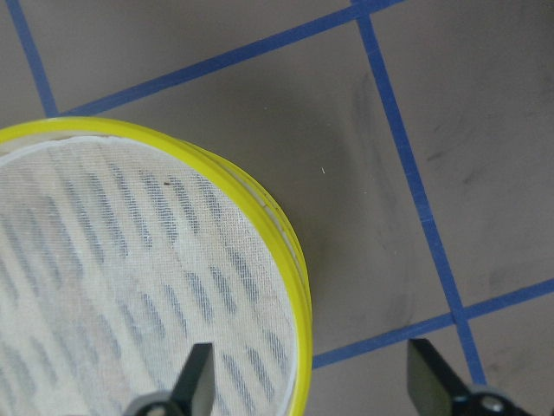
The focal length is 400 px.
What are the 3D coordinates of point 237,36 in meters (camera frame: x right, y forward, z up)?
(-0.038, 0.339, 0.143)

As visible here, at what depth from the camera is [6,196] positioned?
24.5cm

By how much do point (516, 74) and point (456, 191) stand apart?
107 mm

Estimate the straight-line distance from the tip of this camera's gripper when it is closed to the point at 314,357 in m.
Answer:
0.21

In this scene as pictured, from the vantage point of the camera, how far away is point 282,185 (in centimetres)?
34.4

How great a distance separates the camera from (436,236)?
1.113 ft

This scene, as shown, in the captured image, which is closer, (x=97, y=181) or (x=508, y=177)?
(x=97, y=181)

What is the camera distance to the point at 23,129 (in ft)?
0.71

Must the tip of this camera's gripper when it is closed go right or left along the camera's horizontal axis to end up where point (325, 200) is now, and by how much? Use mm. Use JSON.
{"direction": "right", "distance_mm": 27}

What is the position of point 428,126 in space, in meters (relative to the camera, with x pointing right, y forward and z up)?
(0.123, 0.336, 0.066)

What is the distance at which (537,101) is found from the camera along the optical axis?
0.33 metres

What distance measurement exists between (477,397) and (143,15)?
0.36 meters

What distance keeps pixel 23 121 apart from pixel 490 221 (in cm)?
41.2

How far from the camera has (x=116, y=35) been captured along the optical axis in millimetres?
343

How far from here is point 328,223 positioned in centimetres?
34.3

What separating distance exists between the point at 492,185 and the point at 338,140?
0.443 ft

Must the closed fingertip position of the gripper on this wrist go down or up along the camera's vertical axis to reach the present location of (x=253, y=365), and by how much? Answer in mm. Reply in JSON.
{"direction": "down", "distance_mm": 40}

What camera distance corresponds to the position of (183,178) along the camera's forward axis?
0.24m

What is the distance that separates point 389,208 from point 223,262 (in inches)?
6.32

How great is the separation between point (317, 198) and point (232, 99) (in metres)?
0.11

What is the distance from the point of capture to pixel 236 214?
0.783 ft

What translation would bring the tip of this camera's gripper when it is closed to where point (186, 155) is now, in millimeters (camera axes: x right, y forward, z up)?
(-60, 44, 85)

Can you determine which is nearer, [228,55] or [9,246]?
[9,246]

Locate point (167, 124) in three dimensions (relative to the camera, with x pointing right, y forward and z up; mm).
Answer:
(-99, 345, 70)

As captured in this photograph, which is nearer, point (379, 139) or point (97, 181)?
point (97, 181)
